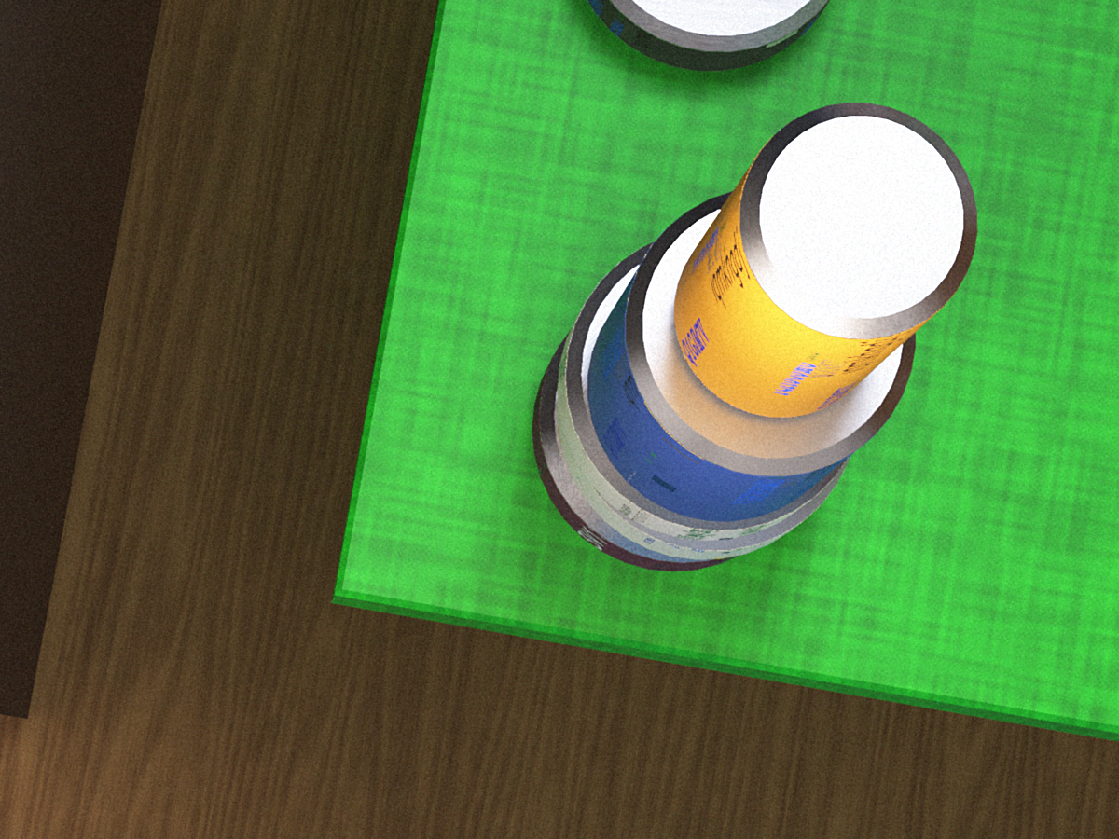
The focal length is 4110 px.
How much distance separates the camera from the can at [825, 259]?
Approximately 2.9 feet.
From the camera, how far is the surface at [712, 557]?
Maybe 3.9 feet.
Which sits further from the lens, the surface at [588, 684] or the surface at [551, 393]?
The surface at [588, 684] is the more distant one.
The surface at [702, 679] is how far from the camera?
Maybe 6.5 feet.
